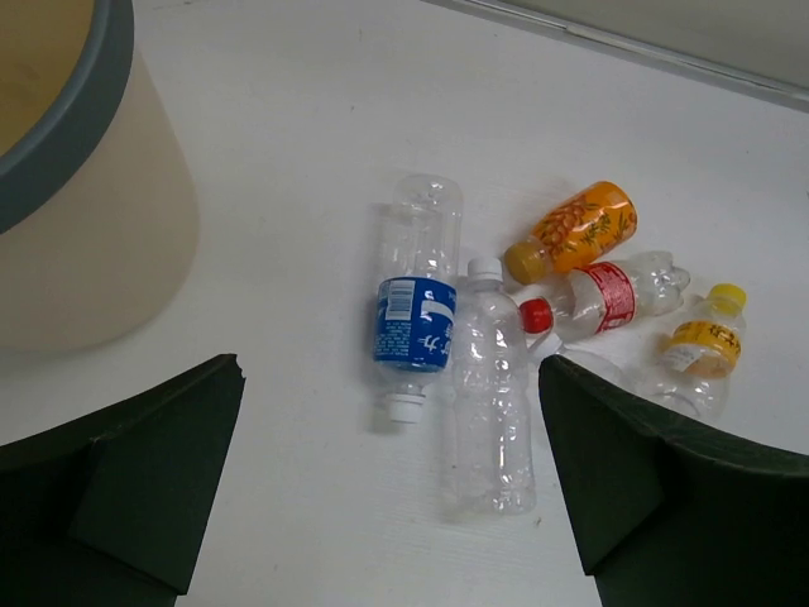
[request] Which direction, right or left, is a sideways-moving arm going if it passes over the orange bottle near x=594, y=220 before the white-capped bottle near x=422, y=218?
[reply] left
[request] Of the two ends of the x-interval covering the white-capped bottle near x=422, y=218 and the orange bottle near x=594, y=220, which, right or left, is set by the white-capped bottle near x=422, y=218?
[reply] left
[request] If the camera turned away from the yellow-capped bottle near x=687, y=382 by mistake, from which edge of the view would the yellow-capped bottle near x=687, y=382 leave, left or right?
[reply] right
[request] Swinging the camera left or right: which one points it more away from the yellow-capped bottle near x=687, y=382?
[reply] left
